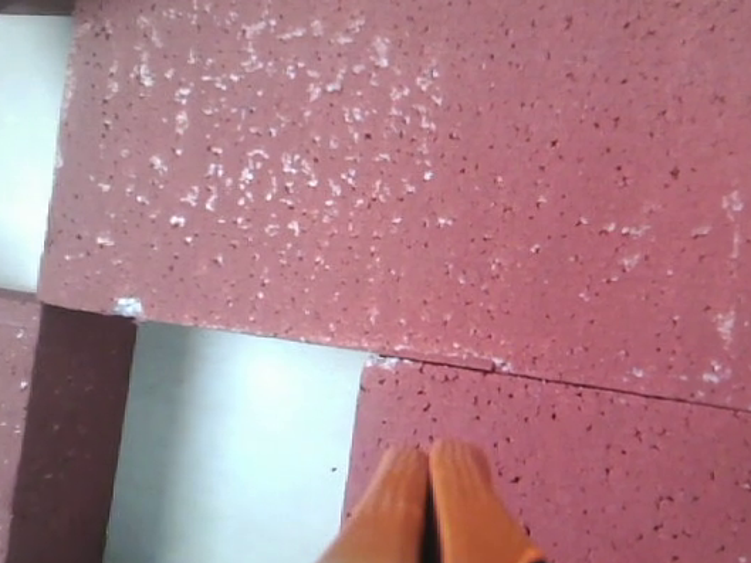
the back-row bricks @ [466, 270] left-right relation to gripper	right
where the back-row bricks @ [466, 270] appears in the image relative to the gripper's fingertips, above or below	above
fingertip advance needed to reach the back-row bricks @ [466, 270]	95 mm
